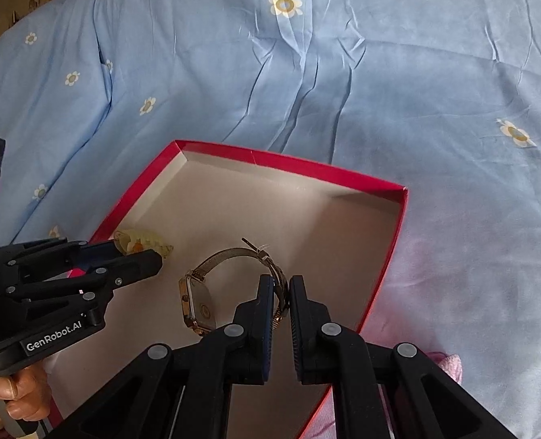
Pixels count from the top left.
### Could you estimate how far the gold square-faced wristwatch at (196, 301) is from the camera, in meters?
0.130 meters.

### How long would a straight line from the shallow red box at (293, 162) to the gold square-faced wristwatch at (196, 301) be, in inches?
4.4 inches.

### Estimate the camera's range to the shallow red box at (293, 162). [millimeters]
170 millimeters.

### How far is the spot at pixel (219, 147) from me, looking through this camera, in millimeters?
202 millimeters.

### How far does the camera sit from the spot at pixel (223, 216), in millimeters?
189 millimeters.

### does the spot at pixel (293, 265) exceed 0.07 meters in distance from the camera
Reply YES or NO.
YES.

